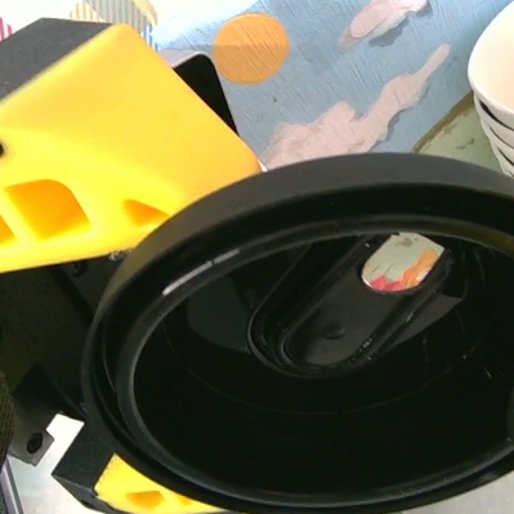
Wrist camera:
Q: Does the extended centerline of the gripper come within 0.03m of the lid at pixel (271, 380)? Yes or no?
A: yes
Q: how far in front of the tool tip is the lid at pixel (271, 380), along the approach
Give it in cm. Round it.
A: 2
